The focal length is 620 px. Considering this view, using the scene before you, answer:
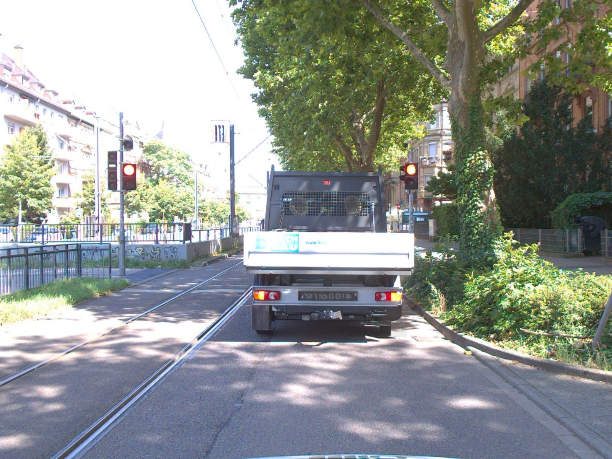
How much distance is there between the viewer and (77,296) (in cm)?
1210

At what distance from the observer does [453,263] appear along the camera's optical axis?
473 inches

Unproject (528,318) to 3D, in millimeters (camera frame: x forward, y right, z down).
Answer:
(7424, 2695, 1030)

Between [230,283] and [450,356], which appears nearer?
[450,356]

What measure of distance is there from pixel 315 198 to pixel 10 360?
16.1ft

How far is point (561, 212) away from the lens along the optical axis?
23597 mm

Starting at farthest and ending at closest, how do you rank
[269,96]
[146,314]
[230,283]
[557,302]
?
[269,96]
[230,283]
[146,314]
[557,302]

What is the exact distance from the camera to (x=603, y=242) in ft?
63.9

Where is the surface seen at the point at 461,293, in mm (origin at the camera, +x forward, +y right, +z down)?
(10116, 2570, 999)

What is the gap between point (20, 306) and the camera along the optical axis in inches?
415

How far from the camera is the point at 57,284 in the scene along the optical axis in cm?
1369

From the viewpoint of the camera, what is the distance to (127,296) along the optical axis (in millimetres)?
13217

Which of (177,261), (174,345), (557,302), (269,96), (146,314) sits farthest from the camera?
(269,96)

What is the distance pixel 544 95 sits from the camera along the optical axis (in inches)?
1098

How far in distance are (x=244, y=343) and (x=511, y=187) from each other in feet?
69.9

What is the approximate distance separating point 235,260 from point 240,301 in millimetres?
13875

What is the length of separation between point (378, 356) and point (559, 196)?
21192 mm

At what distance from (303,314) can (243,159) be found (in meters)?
28.8

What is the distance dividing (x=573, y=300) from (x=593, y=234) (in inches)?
691

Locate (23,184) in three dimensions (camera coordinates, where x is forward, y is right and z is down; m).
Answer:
(47.45, -21.39, -3.24)

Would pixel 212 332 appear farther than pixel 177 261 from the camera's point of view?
No

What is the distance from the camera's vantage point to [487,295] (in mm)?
8149

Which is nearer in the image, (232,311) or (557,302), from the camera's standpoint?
(557,302)
